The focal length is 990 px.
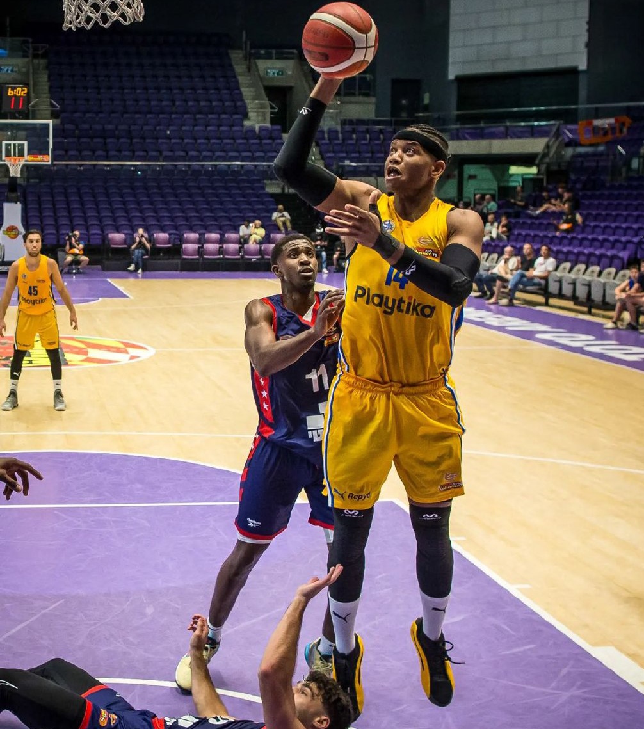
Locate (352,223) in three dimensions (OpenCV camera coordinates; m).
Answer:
(0.09, -0.44, 3.08)

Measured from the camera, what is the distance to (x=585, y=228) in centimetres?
2027

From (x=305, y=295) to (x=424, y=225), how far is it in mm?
779

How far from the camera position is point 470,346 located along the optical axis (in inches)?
527

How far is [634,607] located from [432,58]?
2866 cm

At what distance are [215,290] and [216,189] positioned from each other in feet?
26.8

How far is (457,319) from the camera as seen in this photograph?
363 cm

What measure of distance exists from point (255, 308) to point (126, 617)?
1.66 metres

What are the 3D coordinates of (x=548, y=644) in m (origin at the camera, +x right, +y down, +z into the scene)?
(1.00, 1.24, 4.37)

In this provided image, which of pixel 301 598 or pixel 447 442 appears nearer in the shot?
pixel 301 598

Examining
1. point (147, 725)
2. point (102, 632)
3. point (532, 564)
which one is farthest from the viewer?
point (532, 564)

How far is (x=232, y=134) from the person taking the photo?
28.9 metres

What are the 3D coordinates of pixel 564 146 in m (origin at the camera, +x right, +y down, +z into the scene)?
(6.24, -5.60, 25.38)

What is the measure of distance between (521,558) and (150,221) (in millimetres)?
21305

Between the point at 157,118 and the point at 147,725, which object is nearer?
the point at 147,725

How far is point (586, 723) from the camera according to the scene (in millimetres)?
3697

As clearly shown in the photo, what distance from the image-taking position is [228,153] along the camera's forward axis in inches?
1107

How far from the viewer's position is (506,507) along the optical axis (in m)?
6.43

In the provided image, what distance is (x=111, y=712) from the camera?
334 centimetres

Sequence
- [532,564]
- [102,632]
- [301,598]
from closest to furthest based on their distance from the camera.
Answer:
[301,598] → [102,632] → [532,564]

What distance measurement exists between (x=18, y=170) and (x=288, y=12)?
42.5ft

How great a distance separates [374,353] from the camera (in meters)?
3.48

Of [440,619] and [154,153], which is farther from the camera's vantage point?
[154,153]
